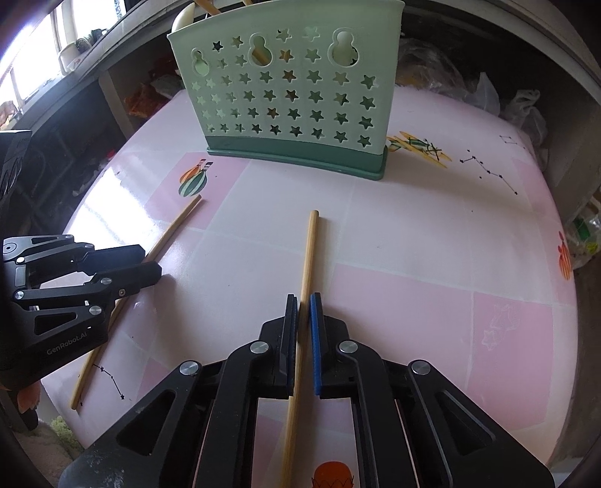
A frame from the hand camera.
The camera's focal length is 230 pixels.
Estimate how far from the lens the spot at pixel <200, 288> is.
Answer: 13.9 centimeters
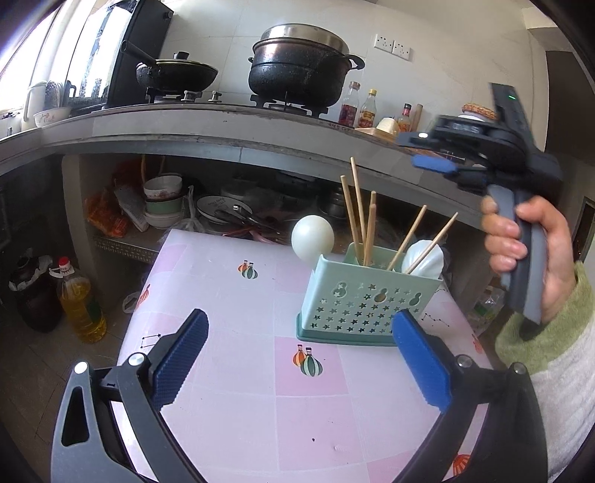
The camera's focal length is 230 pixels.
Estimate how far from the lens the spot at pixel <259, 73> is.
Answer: 44.6 centimeters
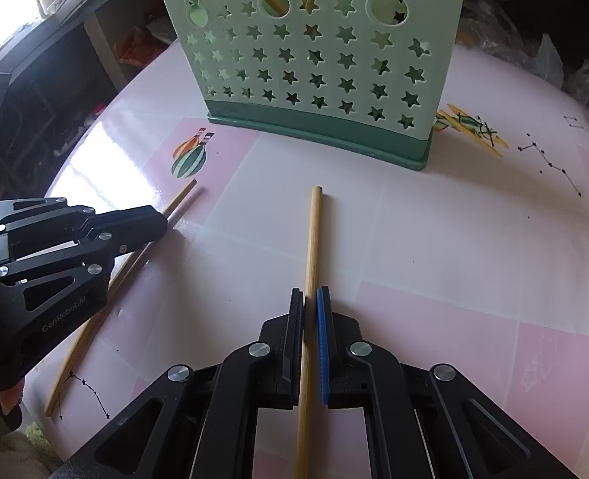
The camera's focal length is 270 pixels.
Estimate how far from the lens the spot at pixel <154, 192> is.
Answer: 18.1 centimeters
